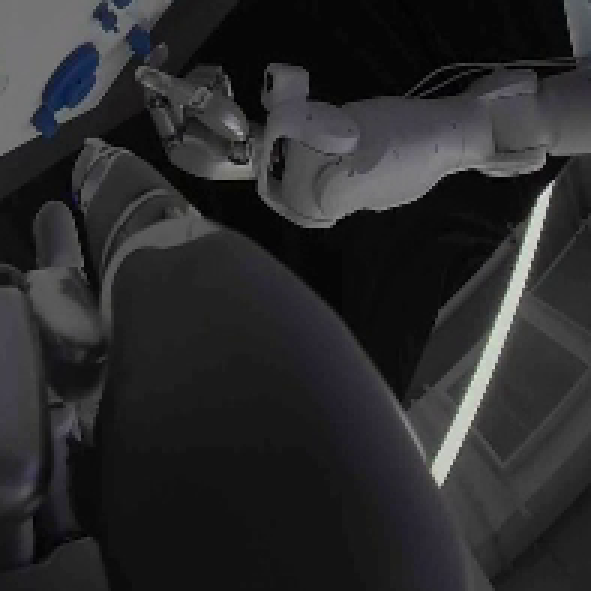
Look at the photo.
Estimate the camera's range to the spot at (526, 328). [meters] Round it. 2.4
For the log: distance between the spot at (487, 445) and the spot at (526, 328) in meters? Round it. 0.6
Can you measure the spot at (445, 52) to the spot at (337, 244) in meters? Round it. 0.6
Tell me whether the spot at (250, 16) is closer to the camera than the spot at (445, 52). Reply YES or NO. YES
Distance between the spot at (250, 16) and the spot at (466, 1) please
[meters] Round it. 0.8
